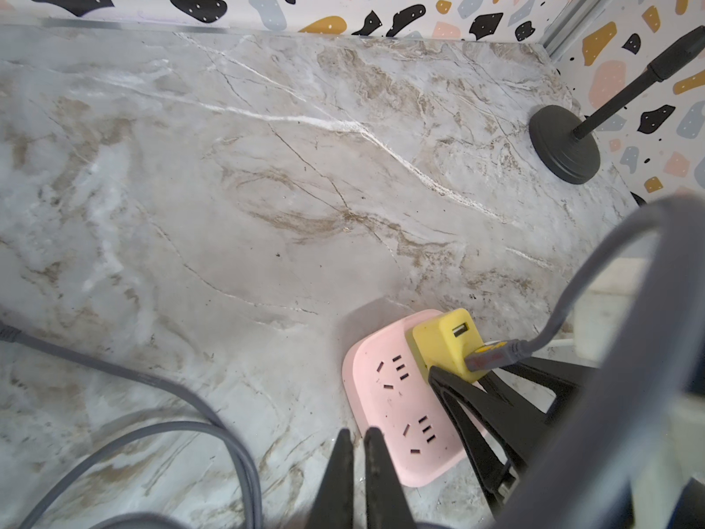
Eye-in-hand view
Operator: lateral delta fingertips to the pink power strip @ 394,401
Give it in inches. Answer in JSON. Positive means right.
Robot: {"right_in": 1.0}
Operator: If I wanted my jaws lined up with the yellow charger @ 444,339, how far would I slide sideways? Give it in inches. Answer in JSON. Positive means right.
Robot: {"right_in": 2.1}
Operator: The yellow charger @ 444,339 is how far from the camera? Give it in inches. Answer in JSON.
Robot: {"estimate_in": 7.4}
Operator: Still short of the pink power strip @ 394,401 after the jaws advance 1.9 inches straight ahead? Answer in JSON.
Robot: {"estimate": true}
